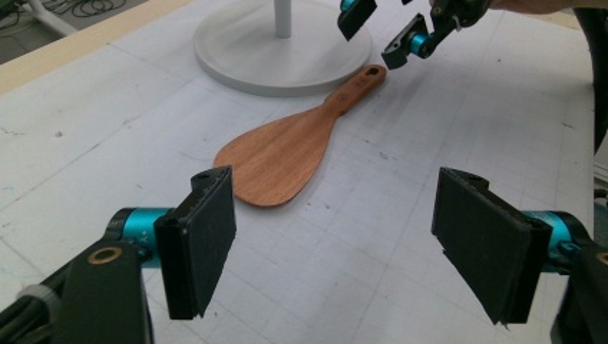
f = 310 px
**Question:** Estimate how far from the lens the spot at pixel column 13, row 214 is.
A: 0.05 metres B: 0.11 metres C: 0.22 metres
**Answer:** C: 0.22 metres

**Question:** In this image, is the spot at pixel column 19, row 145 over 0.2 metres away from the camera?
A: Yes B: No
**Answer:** A: Yes

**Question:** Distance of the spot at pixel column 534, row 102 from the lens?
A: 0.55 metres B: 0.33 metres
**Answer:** B: 0.33 metres

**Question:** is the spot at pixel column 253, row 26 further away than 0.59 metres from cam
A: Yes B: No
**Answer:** B: No

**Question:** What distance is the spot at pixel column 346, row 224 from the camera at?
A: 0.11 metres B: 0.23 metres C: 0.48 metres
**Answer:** B: 0.23 metres

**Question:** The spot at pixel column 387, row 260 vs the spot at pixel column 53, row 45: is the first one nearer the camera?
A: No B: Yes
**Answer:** B: Yes

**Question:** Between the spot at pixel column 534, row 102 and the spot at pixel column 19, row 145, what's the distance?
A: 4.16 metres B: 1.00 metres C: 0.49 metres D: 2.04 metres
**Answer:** C: 0.49 metres

